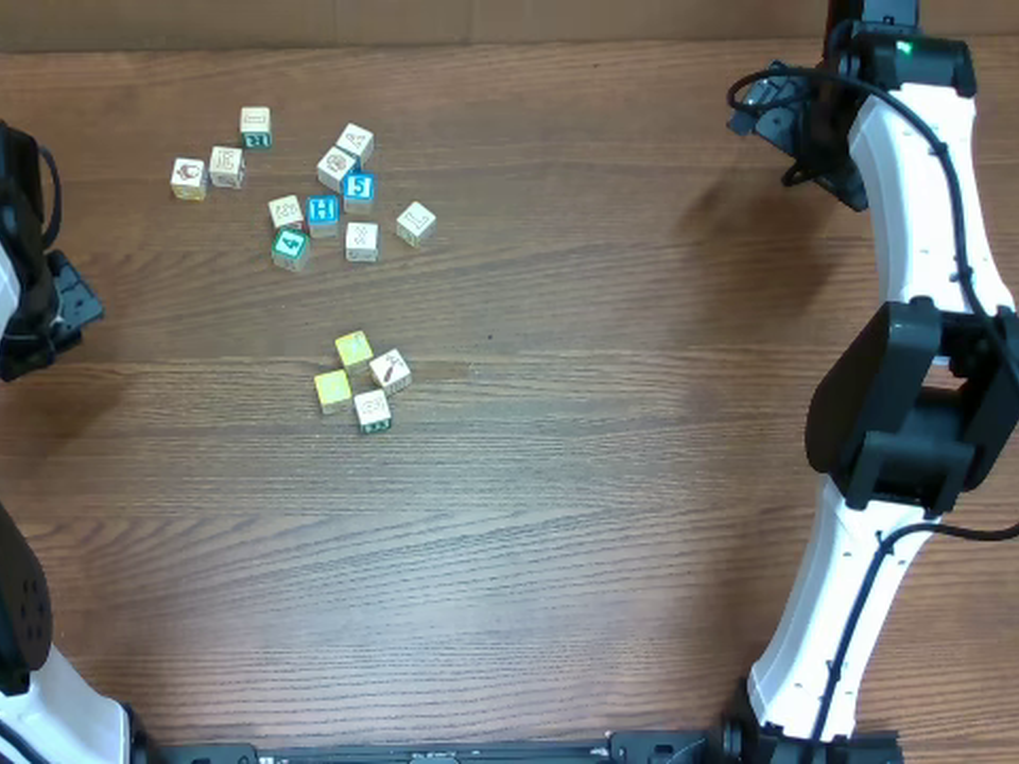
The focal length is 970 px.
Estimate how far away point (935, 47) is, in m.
0.641
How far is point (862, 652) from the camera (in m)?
0.640
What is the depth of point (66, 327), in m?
0.762
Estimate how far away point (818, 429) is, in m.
0.612
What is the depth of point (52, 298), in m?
0.712
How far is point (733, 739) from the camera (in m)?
0.699
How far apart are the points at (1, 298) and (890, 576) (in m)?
0.575
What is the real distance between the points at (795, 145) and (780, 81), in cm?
6.6
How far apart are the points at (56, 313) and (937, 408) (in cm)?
60.2
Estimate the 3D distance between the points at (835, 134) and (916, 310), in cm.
25.6
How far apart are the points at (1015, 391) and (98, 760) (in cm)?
60.0
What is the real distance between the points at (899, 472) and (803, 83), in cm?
39.4
